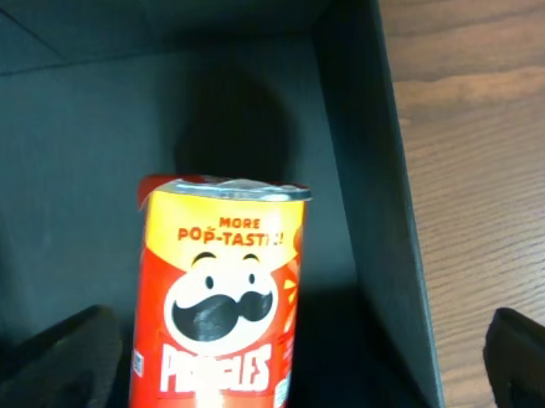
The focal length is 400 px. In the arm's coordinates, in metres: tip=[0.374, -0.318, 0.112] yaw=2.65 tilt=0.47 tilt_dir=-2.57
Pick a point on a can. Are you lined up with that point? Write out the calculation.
Can: pixel (189, 336)
Spot straight below the gripper: (240, 240)
Offset right in the picture ≈ -0.025 m
Offset up in the picture ≈ -0.013 m
Picture right, in the arm's axes = (cos(yaw), sin(yaw)) = (cos(2.65), sin(2.65)) = (-0.882, 0.472)
Picture up, in the arm's axes = (-sin(yaw), cos(yaw)) = (-0.472, -0.882)
Move = offset right * picture right + offset up * picture up = -0.025 * (-0.882, 0.472) + (-0.013) * (-0.472, -0.882) = (0.028, 0.000) m
Target = tip + move = (0.374, -0.318) + (0.028, 0.000) = (0.402, -0.318) m
Distance to move = sqrt(0.028^2 + 0.000^2) = 0.028 m
Lined up (within 0.02 m)? 0.028 >= 0.02, so no
